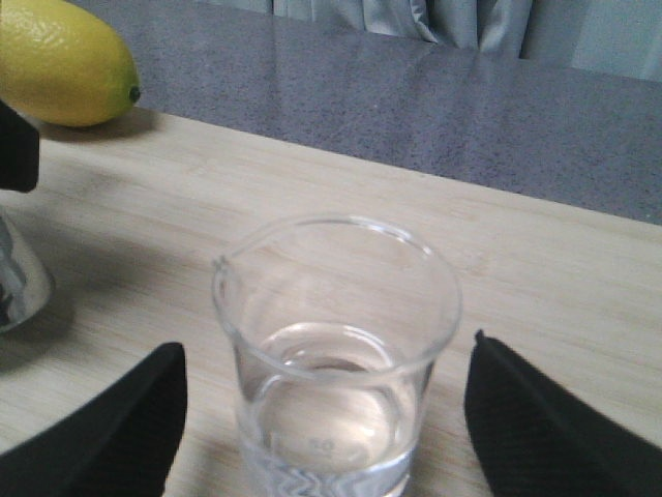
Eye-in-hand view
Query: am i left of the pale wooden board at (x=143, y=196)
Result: no
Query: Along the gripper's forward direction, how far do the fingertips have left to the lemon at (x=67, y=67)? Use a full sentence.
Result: Along where the gripper points, the separation between its tips and the lemon at (x=67, y=67) is 162 millimetres.
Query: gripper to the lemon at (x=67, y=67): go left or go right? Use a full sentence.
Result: Horizontally, the lemon at (x=67, y=67) is offset from the gripper to the left.
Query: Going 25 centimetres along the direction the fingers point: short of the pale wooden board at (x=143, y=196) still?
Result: no
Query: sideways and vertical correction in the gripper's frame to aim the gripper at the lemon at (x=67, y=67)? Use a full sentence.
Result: Aligning the claw with the lemon at (x=67, y=67) in the end effector's frame takes 127 millimetres left and 61 millimetres up.
